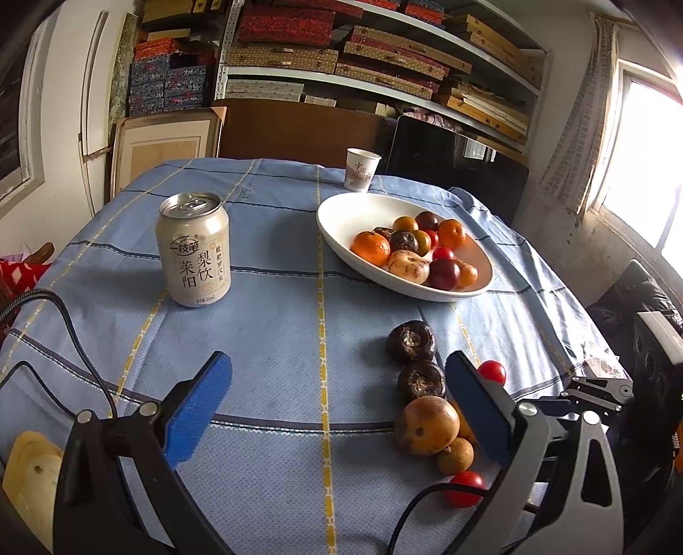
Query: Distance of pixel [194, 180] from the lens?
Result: approximately 43.6 cm
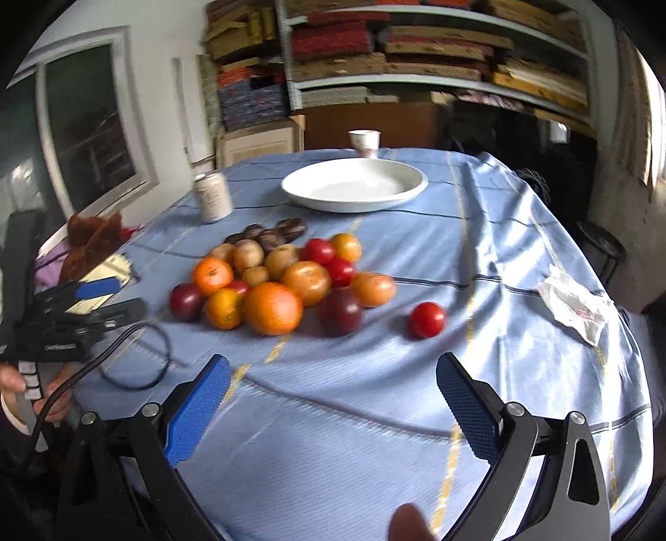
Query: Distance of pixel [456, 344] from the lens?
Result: approximately 18.7 cm
